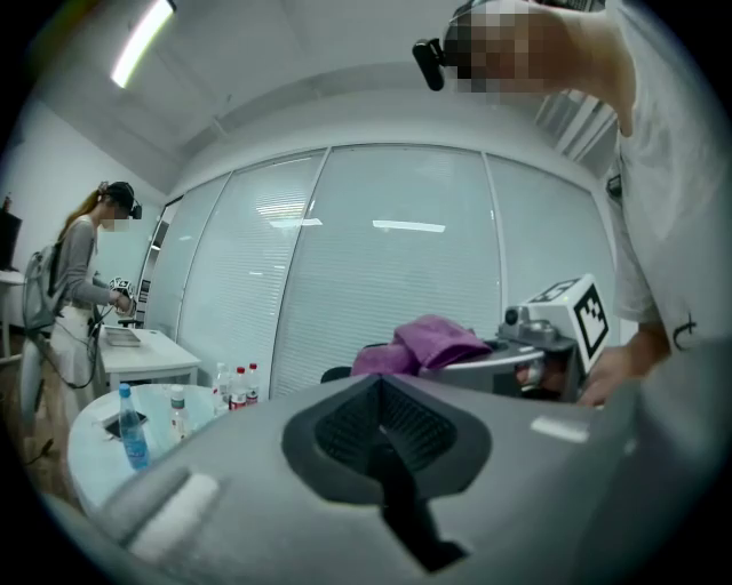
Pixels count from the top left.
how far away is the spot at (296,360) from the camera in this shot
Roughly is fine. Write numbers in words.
Eight hundred eleven millimetres

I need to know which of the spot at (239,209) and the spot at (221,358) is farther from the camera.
The spot at (239,209)

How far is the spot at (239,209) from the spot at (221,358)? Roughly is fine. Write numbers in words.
One thousand one hundred twenty-nine millimetres

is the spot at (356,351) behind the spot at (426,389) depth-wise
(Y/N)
Y

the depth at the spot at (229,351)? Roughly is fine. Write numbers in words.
Eight hundred seventy-six millimetres

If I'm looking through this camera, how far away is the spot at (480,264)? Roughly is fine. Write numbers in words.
Seven hundred eighty-six millimetres

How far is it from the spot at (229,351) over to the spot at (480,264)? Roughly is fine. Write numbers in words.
One thousand five hundred forty-five millimetres

